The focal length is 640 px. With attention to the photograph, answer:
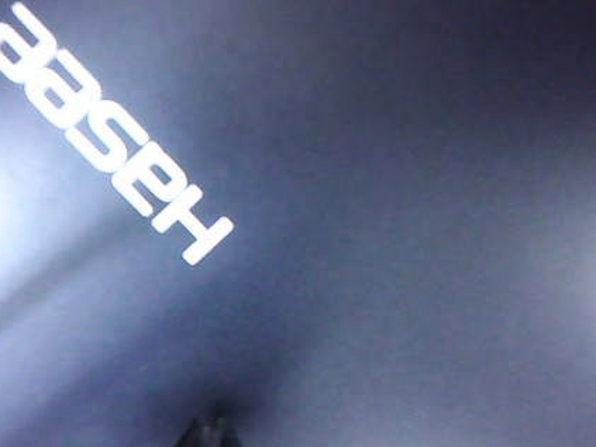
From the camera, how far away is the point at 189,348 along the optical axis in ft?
0.502

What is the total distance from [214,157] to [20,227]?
0.160 ft

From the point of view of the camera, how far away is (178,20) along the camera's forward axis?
0.135m

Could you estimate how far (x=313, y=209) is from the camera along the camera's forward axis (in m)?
0.144

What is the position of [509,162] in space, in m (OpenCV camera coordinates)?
(0.045, -0.013, 0.140)

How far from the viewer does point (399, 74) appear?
0.136 m

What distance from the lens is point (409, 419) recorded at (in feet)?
0.506

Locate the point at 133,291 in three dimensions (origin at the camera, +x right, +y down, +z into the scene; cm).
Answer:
(-3.9, 1.6, 15.0)

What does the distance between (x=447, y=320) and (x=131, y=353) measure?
74 millimetres

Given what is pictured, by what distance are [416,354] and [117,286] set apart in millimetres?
71

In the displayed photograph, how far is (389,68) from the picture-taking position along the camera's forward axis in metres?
0.136

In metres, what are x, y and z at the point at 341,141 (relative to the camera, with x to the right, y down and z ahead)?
(0.010, -0.018, 0.140)

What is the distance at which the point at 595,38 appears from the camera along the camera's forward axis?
13.3 cm

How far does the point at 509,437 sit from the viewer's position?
0.154 meters

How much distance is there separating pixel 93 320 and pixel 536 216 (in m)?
0.104

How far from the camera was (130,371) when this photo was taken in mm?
155

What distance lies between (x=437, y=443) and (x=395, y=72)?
8.6 cm

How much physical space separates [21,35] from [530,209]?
0.118 metres
